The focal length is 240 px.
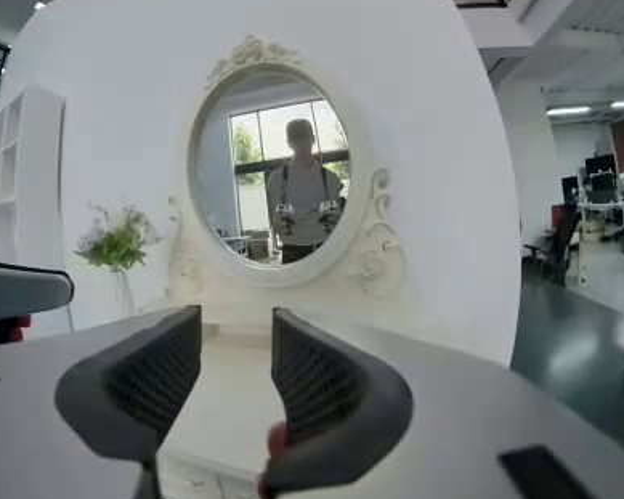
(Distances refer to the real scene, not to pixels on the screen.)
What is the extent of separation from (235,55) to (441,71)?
0.578 m

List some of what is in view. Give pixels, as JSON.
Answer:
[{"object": "oval mirror", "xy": [286, 175]}]

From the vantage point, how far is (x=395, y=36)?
0.512 metres

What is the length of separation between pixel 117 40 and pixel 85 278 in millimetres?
1074

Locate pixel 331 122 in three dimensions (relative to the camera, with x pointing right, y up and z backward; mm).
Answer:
(62, 315, -573)

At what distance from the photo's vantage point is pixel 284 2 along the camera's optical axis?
496mm

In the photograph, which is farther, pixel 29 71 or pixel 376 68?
pixel 29 71

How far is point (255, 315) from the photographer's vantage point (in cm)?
65.4

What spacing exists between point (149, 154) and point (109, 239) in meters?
0.345

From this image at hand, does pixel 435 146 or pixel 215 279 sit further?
pixel 215 279

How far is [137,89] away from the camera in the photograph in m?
0.581

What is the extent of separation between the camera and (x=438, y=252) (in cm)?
60.6

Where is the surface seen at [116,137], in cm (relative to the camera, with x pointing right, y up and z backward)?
(-69.5, 38.3, -62.3)

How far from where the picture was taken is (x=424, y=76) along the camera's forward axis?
1.745ft

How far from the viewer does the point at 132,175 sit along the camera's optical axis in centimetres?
63.6

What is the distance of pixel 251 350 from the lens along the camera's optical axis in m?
0.695

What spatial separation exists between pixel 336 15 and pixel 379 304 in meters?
0.784
